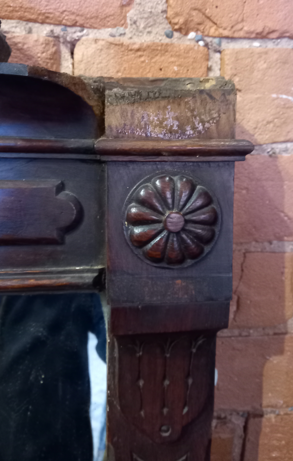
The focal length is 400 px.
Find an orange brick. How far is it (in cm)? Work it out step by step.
Pixel: (138, 58)
Edges: (74, 56), (208, 61)
Size in the image = √((208 − 74)² + (61 − 56)²) = 134 px
Actual size ≈ 11.0 cm
Depth = focal length × actual size / size in the image = 400 × 11.0 / 134 = 32.8 cm
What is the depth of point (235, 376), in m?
0.375
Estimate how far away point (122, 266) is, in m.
0.238
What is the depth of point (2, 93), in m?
0.218
